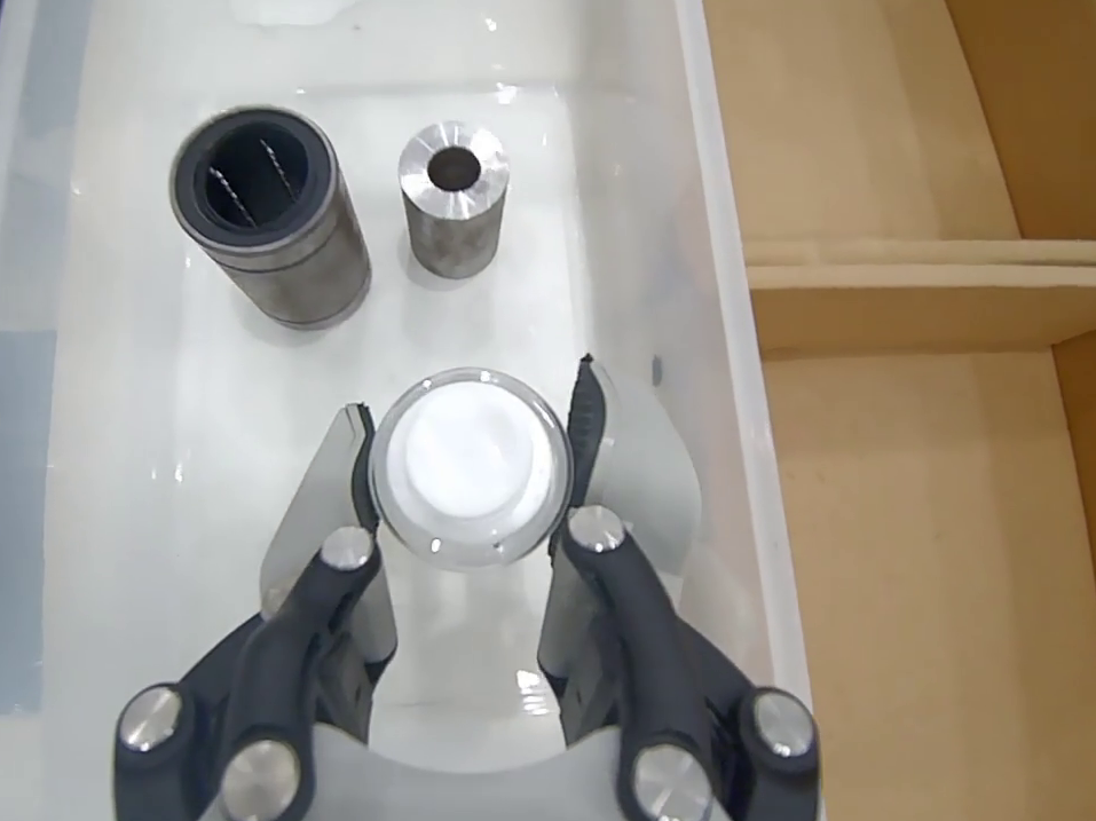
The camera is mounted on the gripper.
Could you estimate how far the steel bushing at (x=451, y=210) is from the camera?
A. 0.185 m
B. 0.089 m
A

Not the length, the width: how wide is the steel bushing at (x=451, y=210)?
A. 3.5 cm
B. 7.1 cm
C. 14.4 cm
A

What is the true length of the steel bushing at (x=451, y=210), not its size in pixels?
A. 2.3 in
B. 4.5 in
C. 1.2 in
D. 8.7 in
A

